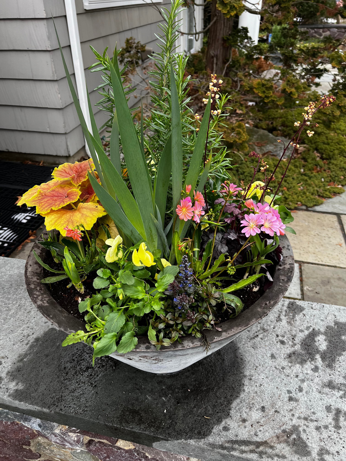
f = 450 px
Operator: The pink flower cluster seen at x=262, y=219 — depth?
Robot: 700 millimeters
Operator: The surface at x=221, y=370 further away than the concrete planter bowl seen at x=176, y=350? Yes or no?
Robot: Yes
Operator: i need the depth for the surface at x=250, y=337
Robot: 910 millimeters
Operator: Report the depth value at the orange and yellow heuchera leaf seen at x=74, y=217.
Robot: 742 millimeters
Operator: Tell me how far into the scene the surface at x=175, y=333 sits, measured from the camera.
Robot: 673 millimeters
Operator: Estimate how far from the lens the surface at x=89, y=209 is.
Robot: 755 millimeters
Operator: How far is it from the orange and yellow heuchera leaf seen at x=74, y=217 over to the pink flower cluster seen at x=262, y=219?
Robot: 308 millimeters
